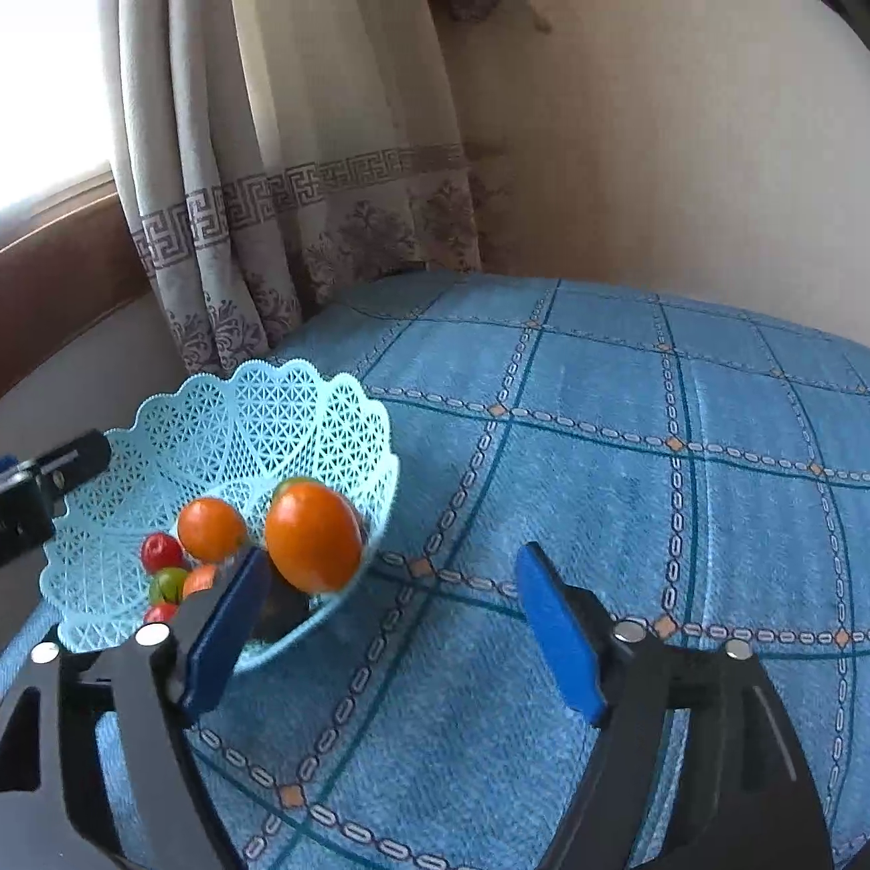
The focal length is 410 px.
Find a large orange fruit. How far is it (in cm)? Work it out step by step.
Location: (311, 527)
Edge pixels: (268, 512), (358, 565)
Size in pixels = sqrt((358 - 268)^2 + (565 - 512)^2) = 104 px
Actual size ≈ 3.8 cm
Depth = focal length * actual size / size in pixels = 410 * 3.8 / 104 = 15.0 cm
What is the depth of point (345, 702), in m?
0.152
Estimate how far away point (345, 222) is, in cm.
52.6
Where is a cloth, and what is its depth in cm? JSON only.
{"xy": [288, 158], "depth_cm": 35.9}
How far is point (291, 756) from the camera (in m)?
0.133
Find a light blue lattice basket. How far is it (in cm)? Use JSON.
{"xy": [225, 439], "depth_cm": 27.5}
